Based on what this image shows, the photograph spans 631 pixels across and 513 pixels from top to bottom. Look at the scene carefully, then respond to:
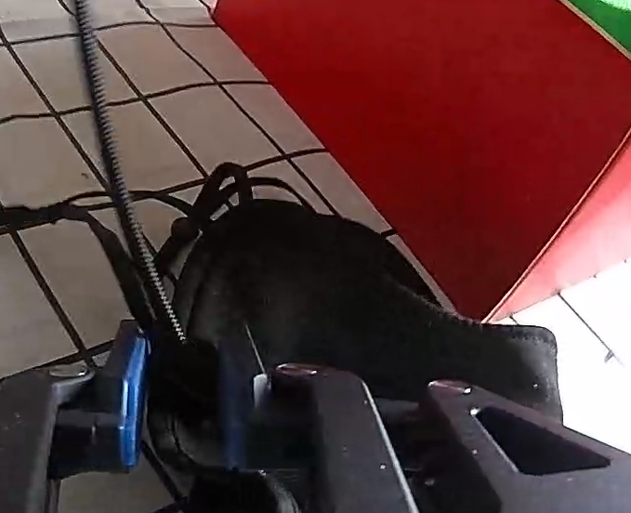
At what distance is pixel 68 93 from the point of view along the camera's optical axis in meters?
0.245

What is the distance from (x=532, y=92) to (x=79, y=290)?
0.502 ft

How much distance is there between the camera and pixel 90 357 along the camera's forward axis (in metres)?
0.177

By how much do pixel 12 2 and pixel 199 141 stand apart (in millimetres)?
111

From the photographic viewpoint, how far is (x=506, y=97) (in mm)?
222

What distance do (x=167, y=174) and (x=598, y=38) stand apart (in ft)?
0.494

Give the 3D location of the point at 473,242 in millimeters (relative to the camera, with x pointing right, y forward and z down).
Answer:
(56, 243, -4)

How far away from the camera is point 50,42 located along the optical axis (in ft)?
0.859

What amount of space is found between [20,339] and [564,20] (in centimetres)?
18.5

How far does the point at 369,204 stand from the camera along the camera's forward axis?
276 mm

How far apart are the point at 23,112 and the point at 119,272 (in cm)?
7.6

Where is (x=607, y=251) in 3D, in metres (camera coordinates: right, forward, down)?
(0.128, 0.285, 0.001)

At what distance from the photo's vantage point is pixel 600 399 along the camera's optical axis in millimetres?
257

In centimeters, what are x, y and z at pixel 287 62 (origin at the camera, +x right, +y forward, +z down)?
(-1.1, 30.0, -8.5)

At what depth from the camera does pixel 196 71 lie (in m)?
0.287

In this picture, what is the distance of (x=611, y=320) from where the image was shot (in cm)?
29.8

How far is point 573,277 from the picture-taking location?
286 mm
